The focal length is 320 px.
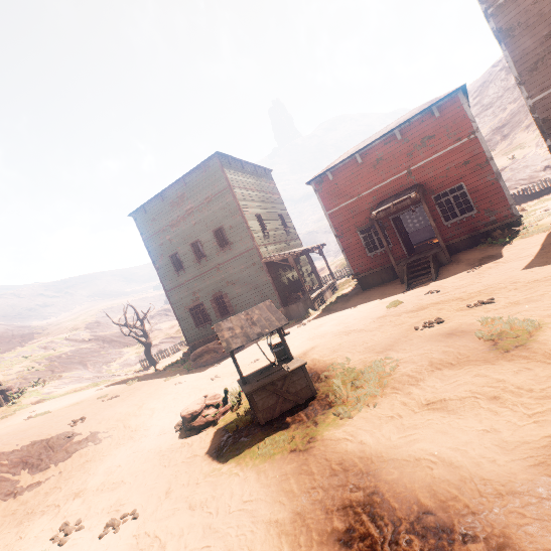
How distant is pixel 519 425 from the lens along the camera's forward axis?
398 centimetres

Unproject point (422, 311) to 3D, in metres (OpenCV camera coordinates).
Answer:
(4.37, 1.06, 9.77)

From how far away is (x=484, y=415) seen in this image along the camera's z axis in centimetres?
439

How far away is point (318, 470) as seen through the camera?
4.75m

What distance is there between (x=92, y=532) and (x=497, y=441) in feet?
21.8

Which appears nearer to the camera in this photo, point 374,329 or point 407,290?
point 374,329

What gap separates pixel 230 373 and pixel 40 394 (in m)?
16.2

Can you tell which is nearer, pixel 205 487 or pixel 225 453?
pixel 205 487

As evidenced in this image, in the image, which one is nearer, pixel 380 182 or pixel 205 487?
pixel 205 487

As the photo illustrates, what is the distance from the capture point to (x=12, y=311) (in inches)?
2996

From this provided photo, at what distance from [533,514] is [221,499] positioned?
156 inches

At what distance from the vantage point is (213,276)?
68.6 ft

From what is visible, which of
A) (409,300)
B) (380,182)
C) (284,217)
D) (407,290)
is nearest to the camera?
(409,300)

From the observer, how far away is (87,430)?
10986mm

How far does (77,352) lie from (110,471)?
114 feet

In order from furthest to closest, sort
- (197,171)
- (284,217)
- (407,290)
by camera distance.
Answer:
(284,217) > (197,171) > (407,290)

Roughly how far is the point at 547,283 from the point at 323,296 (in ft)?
42.3

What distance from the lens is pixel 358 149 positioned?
17.0m

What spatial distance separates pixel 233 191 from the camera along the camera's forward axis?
19.3 meters

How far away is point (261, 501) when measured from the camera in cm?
462

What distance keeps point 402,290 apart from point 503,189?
20.6 ft

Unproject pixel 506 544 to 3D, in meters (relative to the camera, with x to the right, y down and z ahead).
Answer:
(1.92, 2.24, 2.79)

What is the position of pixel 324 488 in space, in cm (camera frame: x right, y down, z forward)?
(65, 281, 435)
